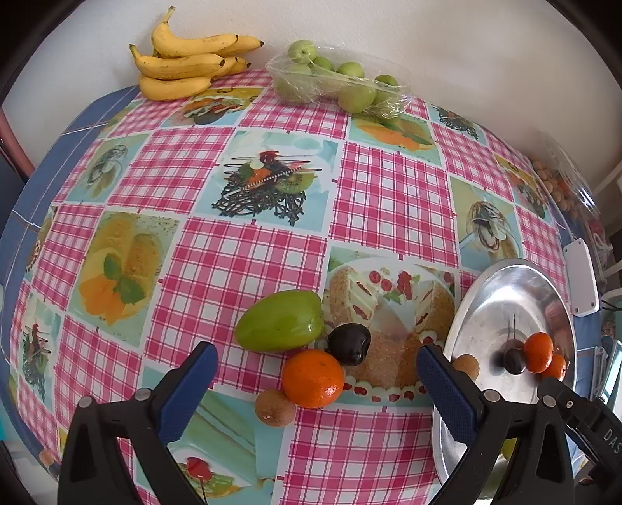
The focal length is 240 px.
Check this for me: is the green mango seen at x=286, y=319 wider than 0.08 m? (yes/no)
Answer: No
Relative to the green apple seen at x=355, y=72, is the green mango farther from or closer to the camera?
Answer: Closer
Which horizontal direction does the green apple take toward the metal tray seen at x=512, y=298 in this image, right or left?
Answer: Right
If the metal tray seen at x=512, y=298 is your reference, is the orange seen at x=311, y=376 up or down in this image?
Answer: Down
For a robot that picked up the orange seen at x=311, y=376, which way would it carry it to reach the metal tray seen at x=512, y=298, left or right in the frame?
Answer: Right
